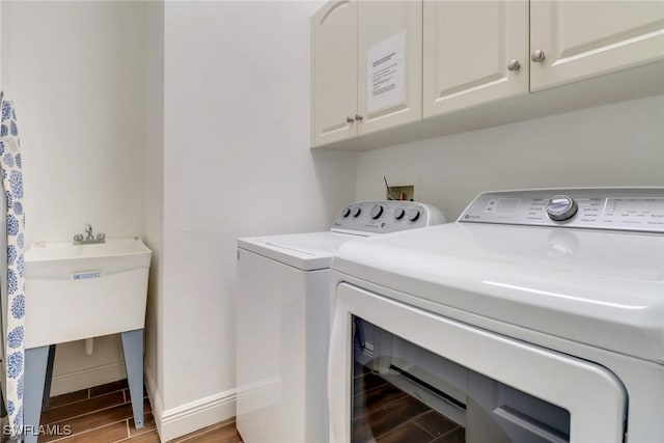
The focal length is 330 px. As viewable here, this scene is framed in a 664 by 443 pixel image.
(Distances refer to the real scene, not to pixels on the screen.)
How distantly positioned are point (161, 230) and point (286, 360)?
2.68 ft

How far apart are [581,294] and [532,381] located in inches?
5.4

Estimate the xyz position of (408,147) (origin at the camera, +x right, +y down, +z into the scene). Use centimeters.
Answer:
(38, -36, 161)

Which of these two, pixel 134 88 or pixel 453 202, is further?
pixel 134 88

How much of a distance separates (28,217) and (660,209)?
2.48 meters

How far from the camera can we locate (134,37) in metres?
1.88

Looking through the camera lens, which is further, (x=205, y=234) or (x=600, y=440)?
(x=205, y=234)

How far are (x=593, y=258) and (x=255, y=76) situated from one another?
5.08ft

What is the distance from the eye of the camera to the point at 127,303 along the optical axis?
147 centimetres

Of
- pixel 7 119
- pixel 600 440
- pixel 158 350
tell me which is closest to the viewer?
pixel 600 440

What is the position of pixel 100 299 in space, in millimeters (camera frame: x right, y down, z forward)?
(-1007, 338, 1411)

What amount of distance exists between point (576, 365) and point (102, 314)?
1675 millimetres

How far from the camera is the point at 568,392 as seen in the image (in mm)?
419

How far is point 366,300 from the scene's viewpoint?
717mm

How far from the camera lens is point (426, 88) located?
3.80ft

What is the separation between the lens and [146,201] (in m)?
1.86

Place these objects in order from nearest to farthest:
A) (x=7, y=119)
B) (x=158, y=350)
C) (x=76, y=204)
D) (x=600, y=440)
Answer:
(x=600, y=440) → (x=7, y=119) → (x=158, y=350) → (x=76, y=204)

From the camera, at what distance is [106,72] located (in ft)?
5.99

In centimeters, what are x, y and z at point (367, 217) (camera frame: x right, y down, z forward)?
(16, -2, 149)

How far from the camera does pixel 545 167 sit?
1.13m

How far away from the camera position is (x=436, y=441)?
673mm

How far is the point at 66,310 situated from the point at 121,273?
0.78 ft

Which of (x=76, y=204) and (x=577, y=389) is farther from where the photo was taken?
(x=76, y=204)
